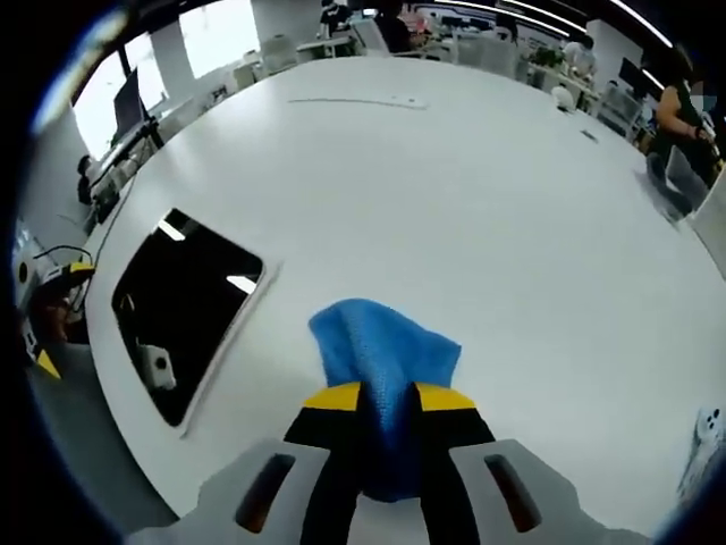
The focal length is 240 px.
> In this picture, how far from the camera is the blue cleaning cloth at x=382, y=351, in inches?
4.4 inches
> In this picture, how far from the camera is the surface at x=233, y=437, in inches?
4.2 inches
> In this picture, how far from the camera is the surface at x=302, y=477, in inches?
1.8 inches
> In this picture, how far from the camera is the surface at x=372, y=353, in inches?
4.3 inches
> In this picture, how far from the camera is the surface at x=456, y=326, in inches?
5.5 inches
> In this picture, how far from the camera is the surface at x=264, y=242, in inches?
7.1 inches
